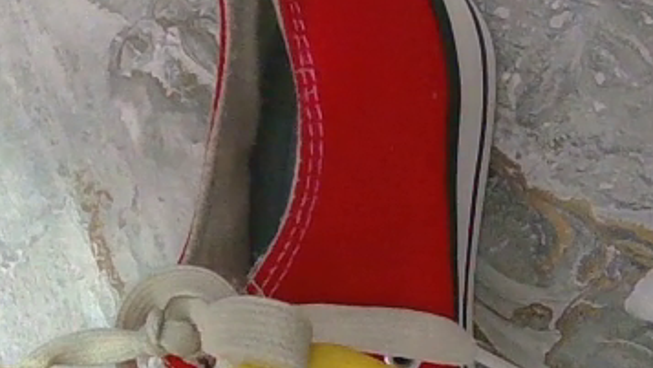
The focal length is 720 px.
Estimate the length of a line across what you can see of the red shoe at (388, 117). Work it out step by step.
True span: about 6.8 cm
Edges: (215, 107), (490, 124)
Span in pixels = sqrt((490 - 215)^2 + (124 - 107)^2) = 276 px
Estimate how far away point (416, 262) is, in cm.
15.6
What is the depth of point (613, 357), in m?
0.162
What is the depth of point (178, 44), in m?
0.272
